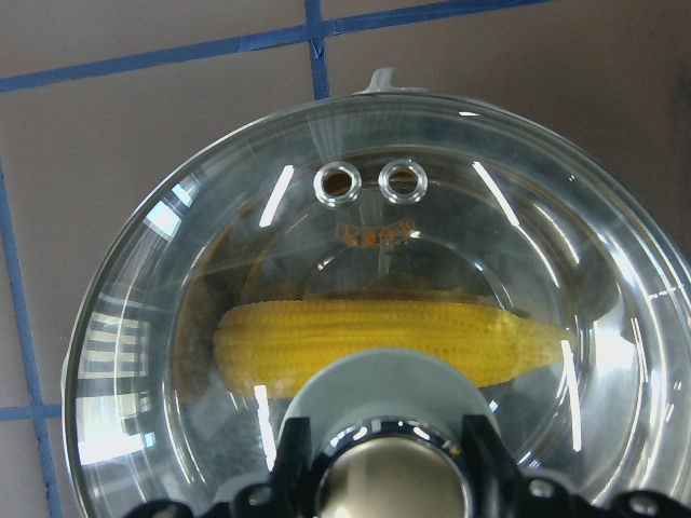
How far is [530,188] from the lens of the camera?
209 mm

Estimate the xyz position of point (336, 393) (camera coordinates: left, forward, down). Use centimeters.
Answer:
(0.5, 15.9, 4.4)

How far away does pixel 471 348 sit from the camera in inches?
9.39

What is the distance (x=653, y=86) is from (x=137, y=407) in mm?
333

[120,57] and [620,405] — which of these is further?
[120,57]

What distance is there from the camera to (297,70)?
324 millimetres

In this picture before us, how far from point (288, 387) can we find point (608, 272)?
5.99 inches

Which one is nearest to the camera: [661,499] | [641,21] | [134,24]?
[661,499]

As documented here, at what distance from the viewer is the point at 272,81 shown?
32.6 cm

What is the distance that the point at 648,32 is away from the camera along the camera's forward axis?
29.7 centimetres

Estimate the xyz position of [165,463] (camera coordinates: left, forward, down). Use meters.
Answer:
(0.083, 0.221, 0.092)

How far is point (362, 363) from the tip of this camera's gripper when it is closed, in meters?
0.026

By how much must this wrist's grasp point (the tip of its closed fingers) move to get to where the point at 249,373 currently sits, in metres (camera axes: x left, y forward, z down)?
(0.060, 0.081, -0.003)

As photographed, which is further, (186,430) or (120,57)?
(120,57)

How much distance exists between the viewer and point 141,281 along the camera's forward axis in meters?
0.210

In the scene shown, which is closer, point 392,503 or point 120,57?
point 392,503

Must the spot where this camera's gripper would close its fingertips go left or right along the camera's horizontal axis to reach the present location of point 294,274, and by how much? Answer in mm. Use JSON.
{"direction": "left", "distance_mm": 39}

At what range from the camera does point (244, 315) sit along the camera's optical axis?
0.789 feet

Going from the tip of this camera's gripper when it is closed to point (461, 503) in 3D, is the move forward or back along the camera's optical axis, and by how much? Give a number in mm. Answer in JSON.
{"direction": "back", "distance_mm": 29}

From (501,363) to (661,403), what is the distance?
66 mm

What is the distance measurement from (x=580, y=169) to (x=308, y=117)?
0.108 meters

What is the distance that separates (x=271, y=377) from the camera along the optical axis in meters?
0.241

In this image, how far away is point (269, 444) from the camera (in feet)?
0.794

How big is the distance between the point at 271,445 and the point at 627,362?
0.166 metres

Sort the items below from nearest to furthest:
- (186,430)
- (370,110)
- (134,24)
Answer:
(370,110), (186,430), (134,24)

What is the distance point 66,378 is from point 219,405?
68 millimetres

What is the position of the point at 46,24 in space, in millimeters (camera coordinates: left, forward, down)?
(210, 340, -159)
